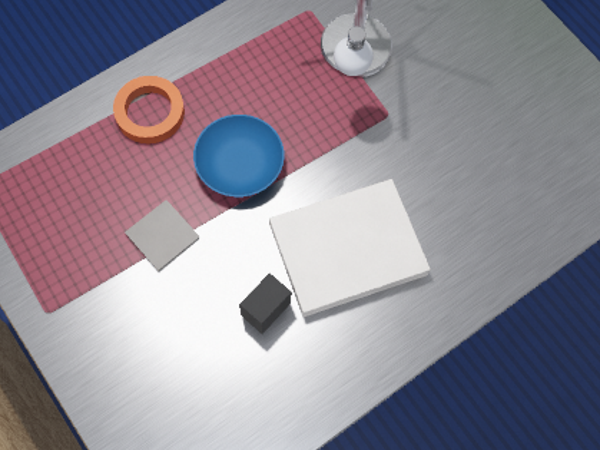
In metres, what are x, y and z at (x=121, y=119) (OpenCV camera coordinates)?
(-0.290, -0.171, 1.378)

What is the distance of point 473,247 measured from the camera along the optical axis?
4.421 ft

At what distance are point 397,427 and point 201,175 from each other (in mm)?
964

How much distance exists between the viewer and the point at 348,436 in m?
2.014

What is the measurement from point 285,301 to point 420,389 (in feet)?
2.950

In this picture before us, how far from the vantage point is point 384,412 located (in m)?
2.036

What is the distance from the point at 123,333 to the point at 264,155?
1.174ft

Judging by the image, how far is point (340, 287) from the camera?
1.287 meters

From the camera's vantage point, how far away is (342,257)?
1304mm

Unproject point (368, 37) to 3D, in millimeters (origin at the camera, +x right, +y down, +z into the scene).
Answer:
(118, -321, 1457)

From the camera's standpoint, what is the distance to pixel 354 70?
124.3cm

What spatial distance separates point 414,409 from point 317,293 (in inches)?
34.03

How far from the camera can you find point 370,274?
129.6 centimetres

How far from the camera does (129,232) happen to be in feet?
4.359

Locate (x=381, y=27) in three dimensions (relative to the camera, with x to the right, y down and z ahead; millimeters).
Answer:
(141, -340, 1465)

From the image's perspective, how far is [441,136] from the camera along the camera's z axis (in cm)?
141.3
